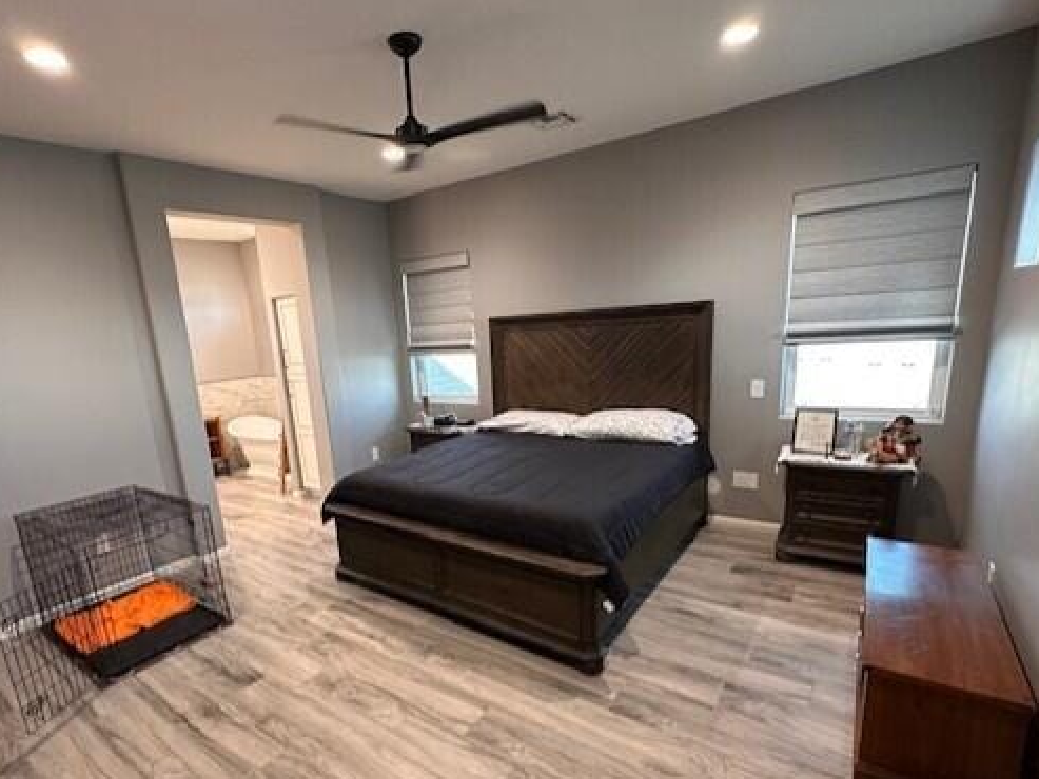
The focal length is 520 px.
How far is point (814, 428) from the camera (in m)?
3.295
